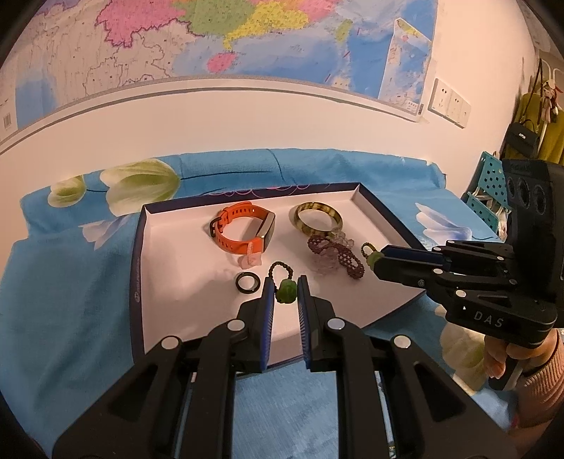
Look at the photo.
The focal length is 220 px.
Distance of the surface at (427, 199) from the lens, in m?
0.391 m
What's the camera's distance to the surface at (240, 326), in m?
0.078 m
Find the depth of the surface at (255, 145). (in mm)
311 mm
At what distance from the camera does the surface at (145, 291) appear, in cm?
15.0 cm
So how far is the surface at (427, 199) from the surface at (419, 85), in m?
0.253 m
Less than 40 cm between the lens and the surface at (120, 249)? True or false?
true
